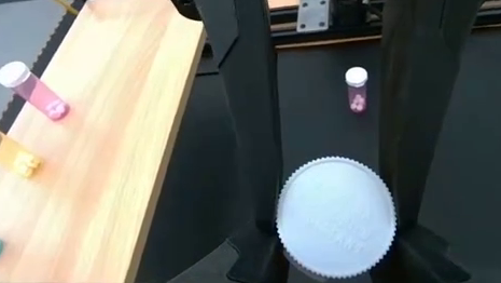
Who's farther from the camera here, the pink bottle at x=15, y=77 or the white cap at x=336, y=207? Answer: The pink bottle
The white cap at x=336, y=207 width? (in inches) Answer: 1.0 inches
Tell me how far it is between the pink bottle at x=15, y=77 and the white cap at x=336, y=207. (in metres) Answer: 0.365 metres
